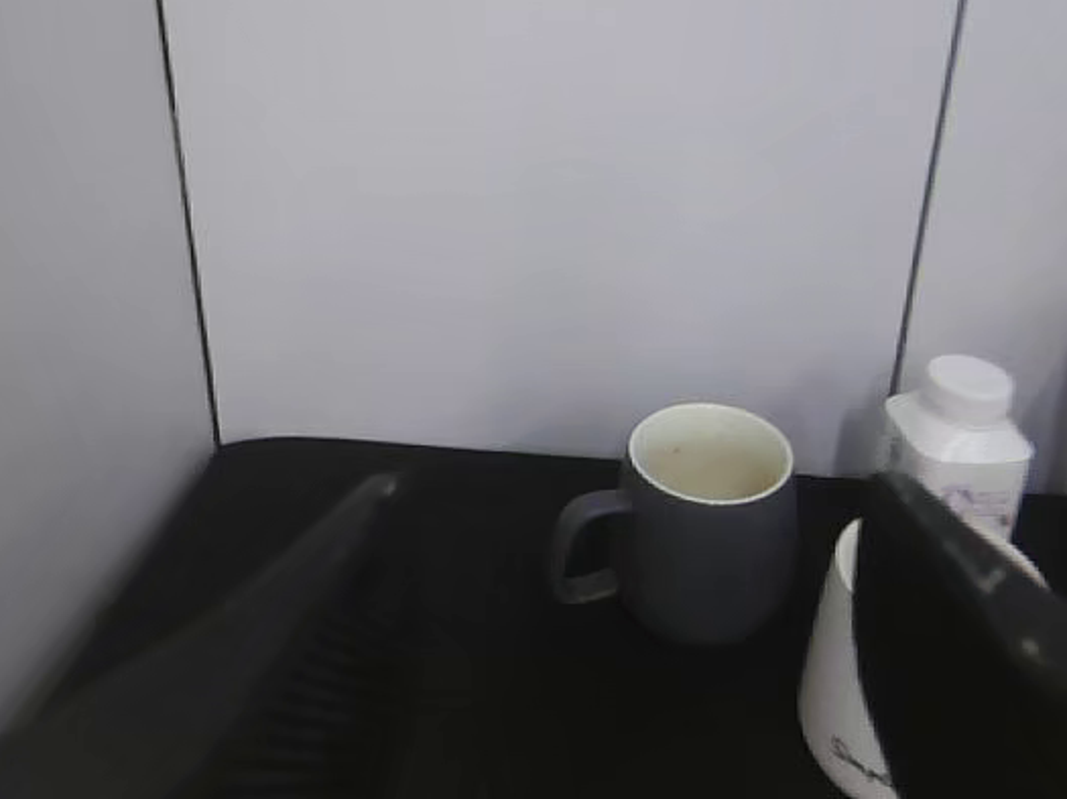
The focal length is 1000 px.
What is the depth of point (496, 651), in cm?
43.8
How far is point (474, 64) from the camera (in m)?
0.507
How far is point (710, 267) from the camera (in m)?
0.542
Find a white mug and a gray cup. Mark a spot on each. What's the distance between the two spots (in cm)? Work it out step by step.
White mug: at (840, 732), depth ~ 37.9 cm
Gray cup: at (704, 503), depth ~ 41.6 cm
Offset across the image ~ 9.1 cm
Depth offset = 41.6 - 37.9 = 3.7 cm
Straight-line distance = sqrt(offset across the image**2 + depth offset**2) = sqrt(9.1**2 + 3.7**2) = 9.8 cm
